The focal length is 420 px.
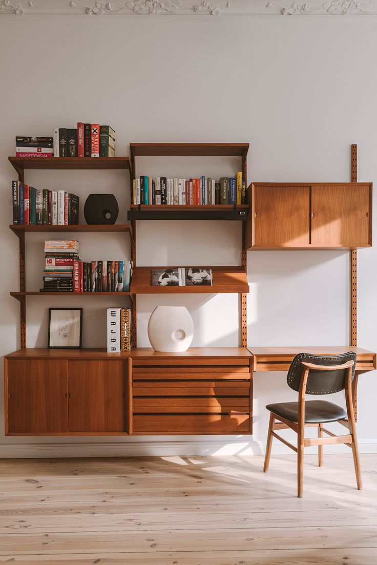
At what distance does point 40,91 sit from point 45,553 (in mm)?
2933

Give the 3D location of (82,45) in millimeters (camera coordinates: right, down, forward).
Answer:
(-783, -1747, 3125)

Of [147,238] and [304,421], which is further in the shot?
[147,238]

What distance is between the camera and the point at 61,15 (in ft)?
10.2

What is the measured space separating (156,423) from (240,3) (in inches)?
119

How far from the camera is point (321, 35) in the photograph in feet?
10.4

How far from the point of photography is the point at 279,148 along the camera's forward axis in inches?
125

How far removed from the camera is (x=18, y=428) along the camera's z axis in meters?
2.77

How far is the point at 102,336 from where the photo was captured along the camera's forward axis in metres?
3.14

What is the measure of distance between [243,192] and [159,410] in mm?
1596

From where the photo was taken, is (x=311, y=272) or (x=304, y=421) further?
(x=311, y=272)

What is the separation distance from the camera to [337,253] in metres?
3.21

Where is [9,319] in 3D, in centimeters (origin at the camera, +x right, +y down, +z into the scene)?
(-132, 28, 314)

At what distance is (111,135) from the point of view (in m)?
2.95

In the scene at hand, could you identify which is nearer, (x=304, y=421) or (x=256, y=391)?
(x=304, y=421)

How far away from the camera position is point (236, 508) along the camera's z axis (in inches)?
92.6

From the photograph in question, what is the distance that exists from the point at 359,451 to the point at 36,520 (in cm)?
227

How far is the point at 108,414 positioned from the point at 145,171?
174cm

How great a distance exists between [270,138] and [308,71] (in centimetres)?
58

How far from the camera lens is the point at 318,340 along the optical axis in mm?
3201

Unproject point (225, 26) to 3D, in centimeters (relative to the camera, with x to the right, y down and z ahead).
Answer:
(27, -190, 314)
